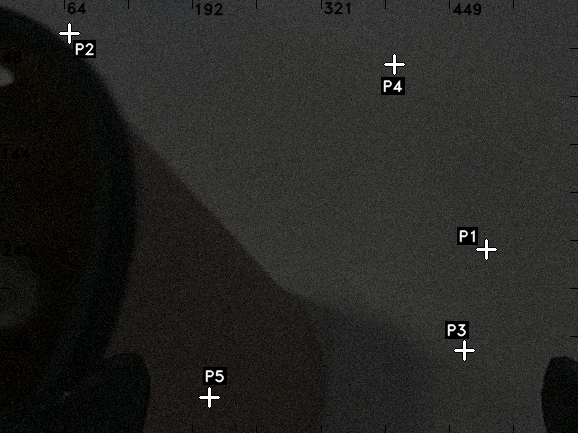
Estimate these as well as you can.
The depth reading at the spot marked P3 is 399 mm.
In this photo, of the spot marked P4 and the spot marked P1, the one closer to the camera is the spot marked P1.
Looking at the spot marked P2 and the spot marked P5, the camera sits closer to the spot marked P5.
